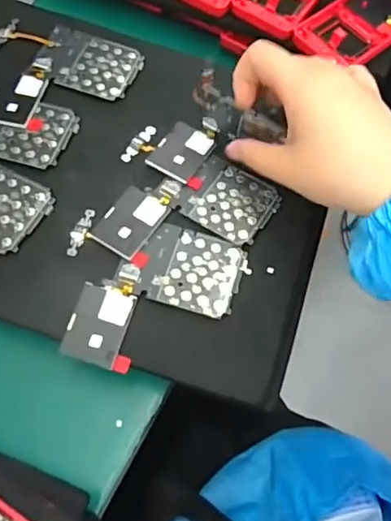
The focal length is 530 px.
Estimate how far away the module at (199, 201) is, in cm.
36.3
